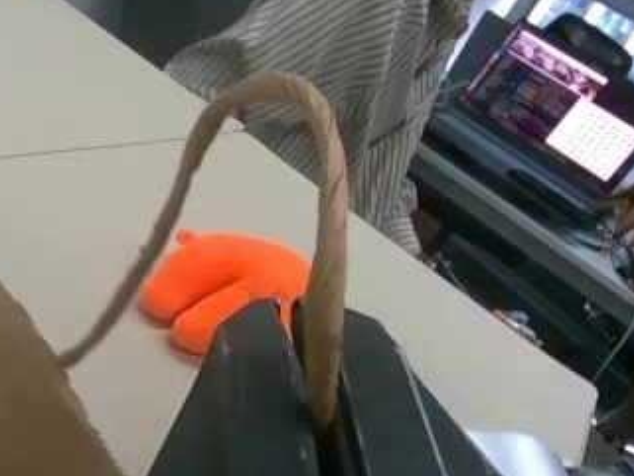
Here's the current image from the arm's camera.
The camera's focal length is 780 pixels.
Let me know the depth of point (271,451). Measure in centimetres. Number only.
6.4
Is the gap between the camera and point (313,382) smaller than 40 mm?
no
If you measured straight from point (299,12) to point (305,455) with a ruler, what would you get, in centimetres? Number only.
87.7
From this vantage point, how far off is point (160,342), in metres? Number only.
0.403
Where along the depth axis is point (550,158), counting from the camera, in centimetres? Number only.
113.3
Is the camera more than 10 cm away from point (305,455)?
no
